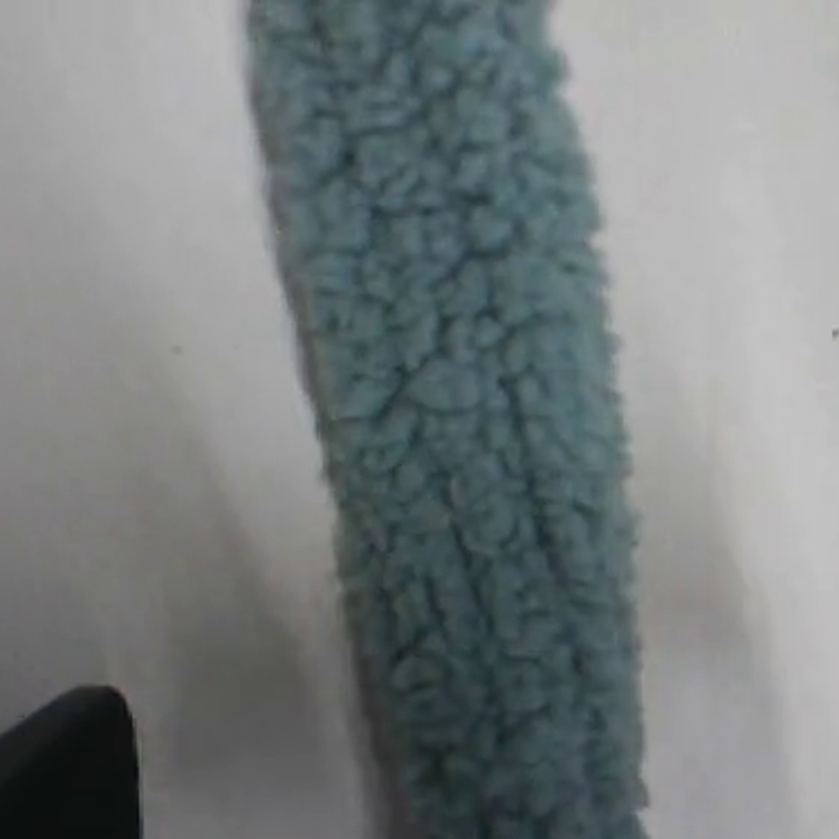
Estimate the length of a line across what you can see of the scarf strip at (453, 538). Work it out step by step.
Real span ≈ 3.4 cm
Opposite edges: (336, 557), (629, 510)
Span in the image = √((629 - 336)² + (557 - 510)²) = 297 px
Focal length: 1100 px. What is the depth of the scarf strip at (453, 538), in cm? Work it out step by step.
Distance = focal length × real span / span in the image = 1100 × 3.4 / 297 = 12.6 cm
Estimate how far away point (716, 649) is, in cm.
14.8
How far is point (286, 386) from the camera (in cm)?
12.6
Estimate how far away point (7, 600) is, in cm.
12.4
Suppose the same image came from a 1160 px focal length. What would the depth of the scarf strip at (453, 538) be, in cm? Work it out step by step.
Distance = focal length × real span / span in the image = 1160 × 3.4 / 297 = 13.3 cm
